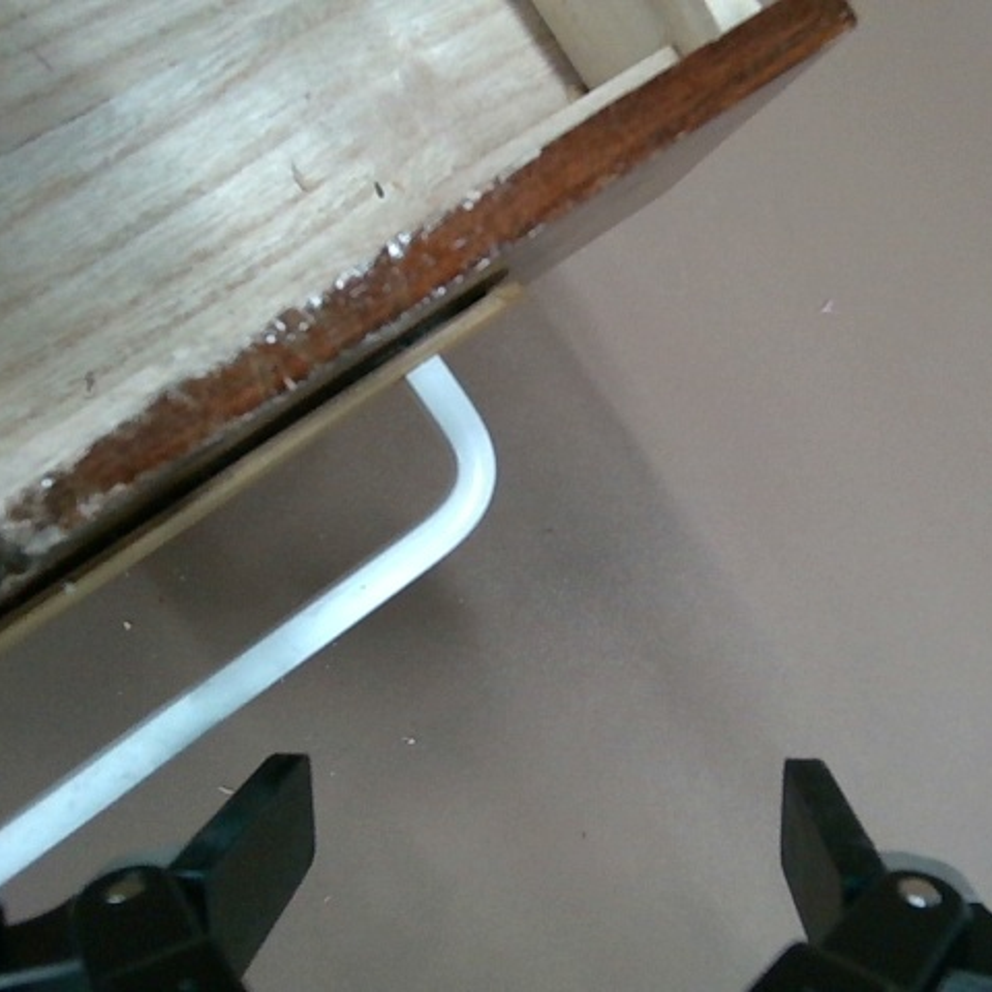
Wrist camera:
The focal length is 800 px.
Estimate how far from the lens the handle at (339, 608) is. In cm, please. About 15.1 cm.
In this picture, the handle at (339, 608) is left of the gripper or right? Left.
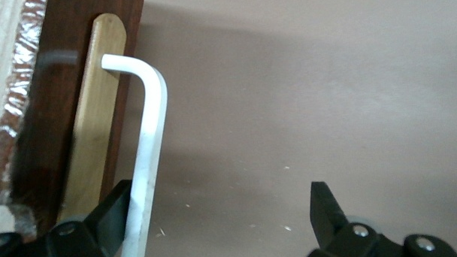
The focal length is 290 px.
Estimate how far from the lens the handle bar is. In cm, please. About 14.0 cm.
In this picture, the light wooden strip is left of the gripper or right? Left.
